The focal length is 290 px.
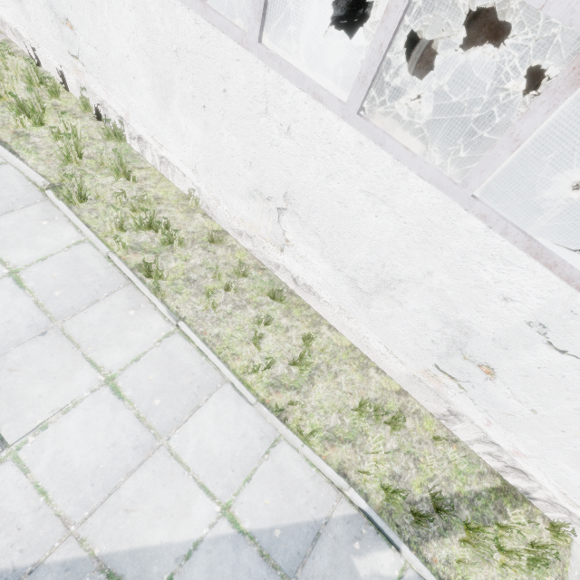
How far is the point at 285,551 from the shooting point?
3129 mm

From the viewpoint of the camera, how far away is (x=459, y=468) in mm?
4047

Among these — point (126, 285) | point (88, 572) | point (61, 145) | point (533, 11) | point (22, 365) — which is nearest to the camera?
point (88, 572)

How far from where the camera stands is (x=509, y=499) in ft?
13.5

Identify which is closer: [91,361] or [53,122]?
[91,361]

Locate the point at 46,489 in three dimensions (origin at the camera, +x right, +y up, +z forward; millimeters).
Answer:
(-2401, -1972, 2861)

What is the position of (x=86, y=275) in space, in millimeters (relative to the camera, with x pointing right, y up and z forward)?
(-2867, 211, 4086)

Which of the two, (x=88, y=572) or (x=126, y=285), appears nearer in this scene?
(x=88, y=572)

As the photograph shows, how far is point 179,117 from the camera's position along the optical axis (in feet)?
14.1

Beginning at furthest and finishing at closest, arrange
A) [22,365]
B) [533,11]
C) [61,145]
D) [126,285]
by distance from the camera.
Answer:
[533,11]
[61,145]
[126,285]
[22,365]

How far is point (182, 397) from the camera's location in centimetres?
362

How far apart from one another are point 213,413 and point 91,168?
4.72 m

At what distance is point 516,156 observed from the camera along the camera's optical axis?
11.0m

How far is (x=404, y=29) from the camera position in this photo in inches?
636

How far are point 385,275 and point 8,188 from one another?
5.73 m

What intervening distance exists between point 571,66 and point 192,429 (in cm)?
452

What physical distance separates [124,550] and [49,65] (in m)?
8.40

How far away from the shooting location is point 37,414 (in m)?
3.11

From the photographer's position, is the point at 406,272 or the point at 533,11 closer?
the point at 406,272

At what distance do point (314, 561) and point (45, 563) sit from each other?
2570 mm

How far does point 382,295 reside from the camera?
3764mm

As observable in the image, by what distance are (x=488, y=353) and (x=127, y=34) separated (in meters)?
6.23

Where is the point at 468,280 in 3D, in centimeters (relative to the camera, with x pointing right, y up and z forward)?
(181, 10, 293)
